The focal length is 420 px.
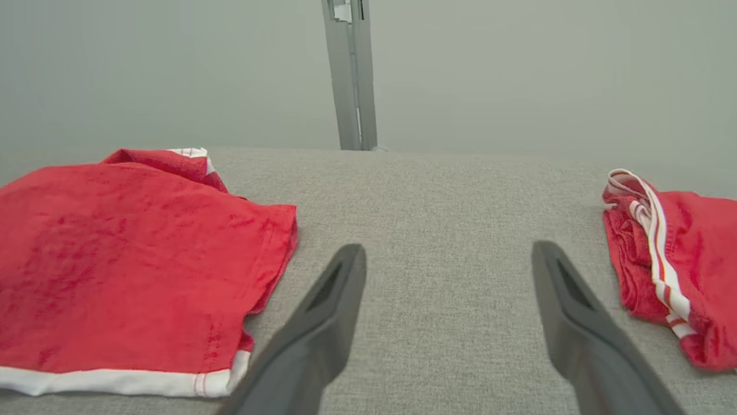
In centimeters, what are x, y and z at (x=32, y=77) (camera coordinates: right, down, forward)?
(-64.3, -25.0, 89.9)

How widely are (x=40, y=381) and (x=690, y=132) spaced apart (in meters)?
0.892

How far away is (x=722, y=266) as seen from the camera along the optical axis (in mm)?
239

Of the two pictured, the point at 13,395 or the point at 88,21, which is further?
the point at 88,21

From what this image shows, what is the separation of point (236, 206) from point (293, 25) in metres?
0.516

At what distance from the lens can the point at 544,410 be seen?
19.3cm

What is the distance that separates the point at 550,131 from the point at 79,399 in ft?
2.416

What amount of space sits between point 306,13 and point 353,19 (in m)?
0.076

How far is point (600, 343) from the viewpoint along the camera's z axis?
70 millimetres

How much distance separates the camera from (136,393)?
0.227 meters

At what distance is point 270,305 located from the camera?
26.9 cm

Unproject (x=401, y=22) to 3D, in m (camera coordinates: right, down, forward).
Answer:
(0.058, -0.307, 0.706)

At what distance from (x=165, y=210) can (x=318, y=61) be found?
0.524 metres

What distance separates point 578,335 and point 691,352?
0.195 metres

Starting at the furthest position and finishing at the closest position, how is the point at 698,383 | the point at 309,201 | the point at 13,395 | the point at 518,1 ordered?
the point at 518,1
the point at 309,201
the point at 13,395
the point at 698,383

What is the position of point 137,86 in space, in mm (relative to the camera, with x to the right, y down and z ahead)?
(-427, -225, 861)

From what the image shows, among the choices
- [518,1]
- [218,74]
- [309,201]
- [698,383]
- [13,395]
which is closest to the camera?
[698,383]

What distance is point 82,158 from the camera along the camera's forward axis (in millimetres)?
525

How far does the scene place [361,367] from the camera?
0.739ft

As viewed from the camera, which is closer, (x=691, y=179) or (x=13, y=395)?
(x=13, y=395)

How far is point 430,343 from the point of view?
23.4cm

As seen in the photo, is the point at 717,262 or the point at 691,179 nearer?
the point at 717,262

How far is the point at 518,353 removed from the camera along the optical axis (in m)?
0.222
